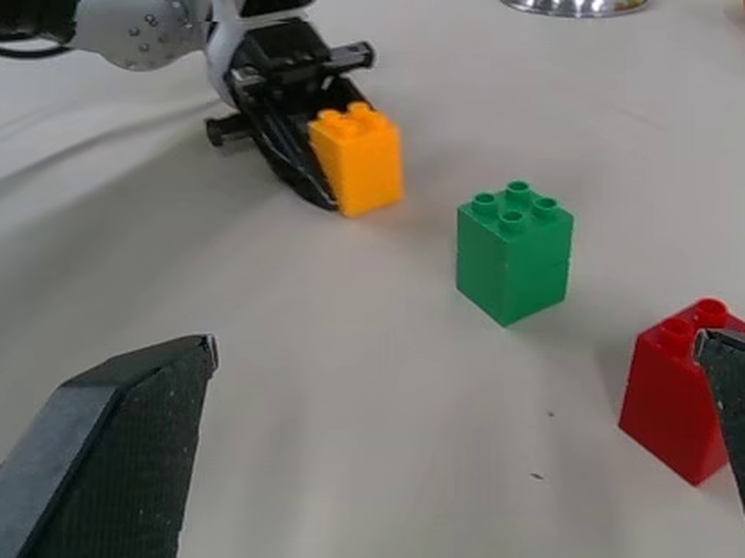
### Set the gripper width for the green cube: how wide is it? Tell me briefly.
Looks like 4.4 cm.

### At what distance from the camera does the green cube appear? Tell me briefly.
It's 25.2 cm away.

